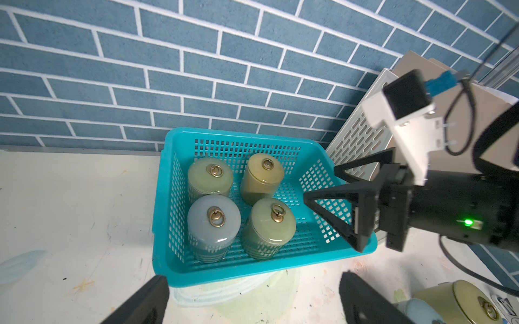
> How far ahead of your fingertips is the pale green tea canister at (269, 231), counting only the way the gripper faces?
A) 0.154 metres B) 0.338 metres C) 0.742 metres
A)
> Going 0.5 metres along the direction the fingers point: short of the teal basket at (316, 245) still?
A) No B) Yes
A)
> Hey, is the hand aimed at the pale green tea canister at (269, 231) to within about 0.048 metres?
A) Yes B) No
B)
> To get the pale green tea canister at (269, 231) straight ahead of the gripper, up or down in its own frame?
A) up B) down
B)
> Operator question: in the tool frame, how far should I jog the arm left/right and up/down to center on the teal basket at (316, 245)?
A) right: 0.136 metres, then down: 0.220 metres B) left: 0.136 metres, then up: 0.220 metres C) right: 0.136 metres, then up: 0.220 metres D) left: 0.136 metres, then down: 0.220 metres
A)
